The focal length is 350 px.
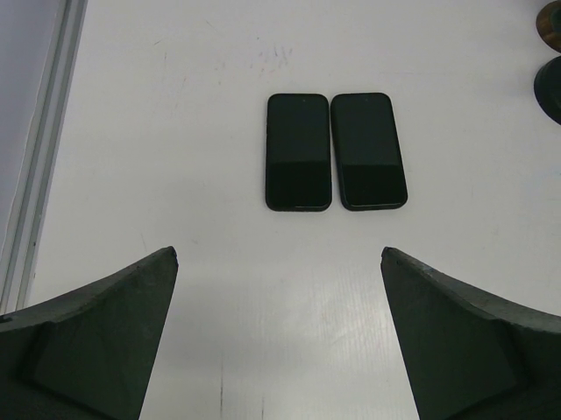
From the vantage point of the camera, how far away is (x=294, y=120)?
416mm

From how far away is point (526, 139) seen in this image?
16.73 inches

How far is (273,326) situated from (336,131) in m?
0.24

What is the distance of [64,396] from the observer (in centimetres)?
7.4

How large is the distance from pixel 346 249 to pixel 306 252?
0.147 ft

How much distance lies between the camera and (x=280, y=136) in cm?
40.9

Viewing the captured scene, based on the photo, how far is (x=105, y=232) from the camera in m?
0.38

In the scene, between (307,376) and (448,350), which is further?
(307,376)

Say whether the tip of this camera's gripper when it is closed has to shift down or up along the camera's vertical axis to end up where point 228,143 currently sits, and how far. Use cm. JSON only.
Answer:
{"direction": "up", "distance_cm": 10.4}

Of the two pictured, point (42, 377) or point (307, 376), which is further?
point (307, 376)

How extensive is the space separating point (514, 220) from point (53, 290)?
52.1 cm

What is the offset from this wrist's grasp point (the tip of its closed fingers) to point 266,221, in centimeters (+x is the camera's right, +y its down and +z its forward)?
(-1.7, -1.0, 23.9)

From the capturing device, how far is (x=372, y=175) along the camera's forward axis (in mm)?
398

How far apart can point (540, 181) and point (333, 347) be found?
1.043 feet

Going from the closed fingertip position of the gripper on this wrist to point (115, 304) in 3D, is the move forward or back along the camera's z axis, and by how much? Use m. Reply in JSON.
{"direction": "back", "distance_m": 0.054}

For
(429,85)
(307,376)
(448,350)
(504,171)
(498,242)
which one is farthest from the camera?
(429,85)

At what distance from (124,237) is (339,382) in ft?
0.91

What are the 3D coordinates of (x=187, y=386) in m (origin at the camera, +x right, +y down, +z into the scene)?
(-0.095, 0.170, 0.340)

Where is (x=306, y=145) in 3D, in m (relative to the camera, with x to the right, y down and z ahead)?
(0.028, -0.083, 0.406)

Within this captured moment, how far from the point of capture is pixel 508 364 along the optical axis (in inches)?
2.57

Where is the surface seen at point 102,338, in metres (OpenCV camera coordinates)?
(-0.047, 0.032, 0.089)

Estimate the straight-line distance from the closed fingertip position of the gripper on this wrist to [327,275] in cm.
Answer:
23.4

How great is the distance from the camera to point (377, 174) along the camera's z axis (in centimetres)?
39.9

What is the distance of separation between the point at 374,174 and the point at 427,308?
1.024 ft

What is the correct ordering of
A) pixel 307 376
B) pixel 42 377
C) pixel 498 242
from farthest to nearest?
pixel 498 242 > pixel 307 376 > pixel 42 377

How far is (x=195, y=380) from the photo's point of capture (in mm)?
342

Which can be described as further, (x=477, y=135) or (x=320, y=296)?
(x=477, y=135)
